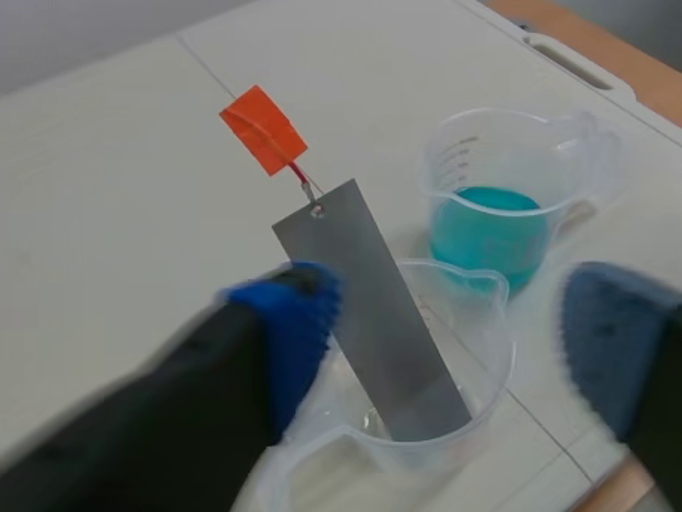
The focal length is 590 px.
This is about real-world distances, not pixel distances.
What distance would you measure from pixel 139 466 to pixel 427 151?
1.035 feet

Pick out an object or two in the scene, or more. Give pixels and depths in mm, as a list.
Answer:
- plate (369, 303): 284 mm

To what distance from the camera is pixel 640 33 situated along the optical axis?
128.5 cm

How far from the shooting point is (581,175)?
42.7 cm

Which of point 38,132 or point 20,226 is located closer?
point 20,226

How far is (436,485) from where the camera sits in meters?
0.30

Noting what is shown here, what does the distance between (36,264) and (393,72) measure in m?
0.33

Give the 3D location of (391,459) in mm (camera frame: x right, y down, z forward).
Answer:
(28, 110, 314)

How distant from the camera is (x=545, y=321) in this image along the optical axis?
1.176 ft

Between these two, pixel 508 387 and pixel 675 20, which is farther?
pixel 675 20

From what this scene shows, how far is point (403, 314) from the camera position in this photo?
0.29 m

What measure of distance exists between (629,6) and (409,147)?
39.87 inches

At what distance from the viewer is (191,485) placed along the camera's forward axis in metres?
0.09

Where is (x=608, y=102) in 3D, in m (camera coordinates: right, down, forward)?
(0.226, -0.131, 0.481)

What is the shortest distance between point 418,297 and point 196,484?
0.974 ft

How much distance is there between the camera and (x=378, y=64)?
0.54 metres

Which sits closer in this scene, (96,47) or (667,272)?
(667,272)

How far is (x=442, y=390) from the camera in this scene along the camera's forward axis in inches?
12.04
